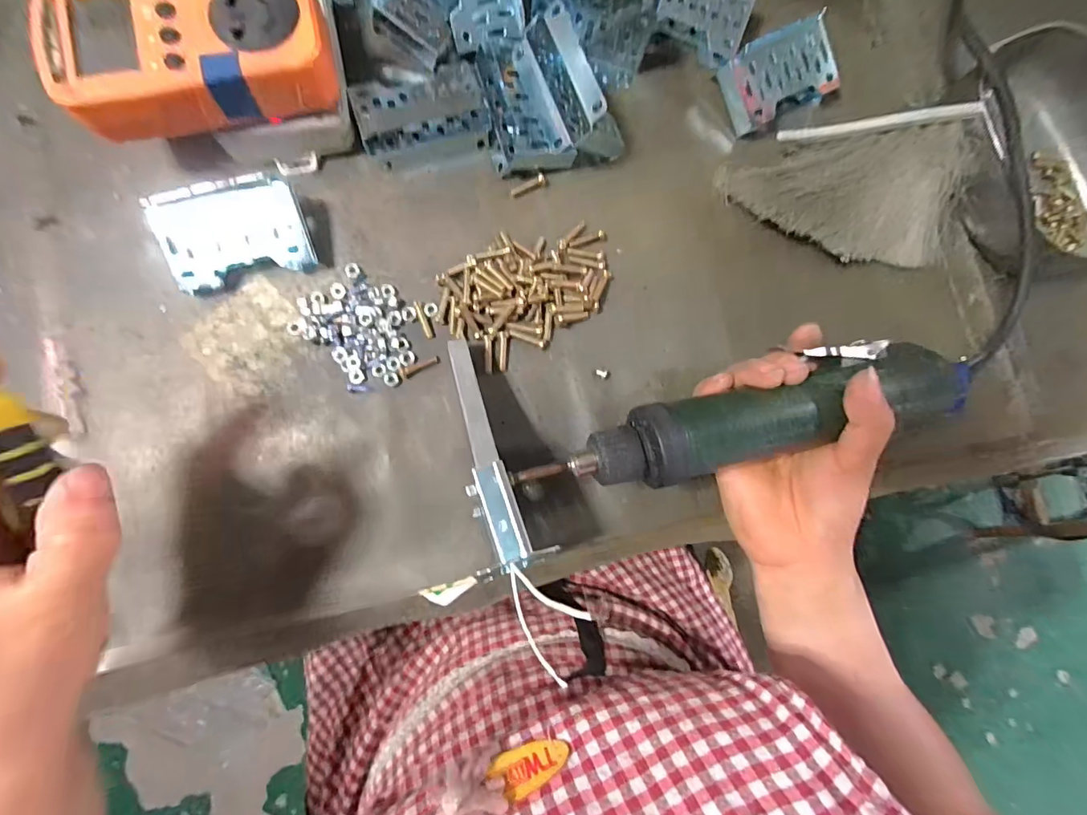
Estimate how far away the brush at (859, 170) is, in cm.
30.3
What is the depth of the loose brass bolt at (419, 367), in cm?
28.5
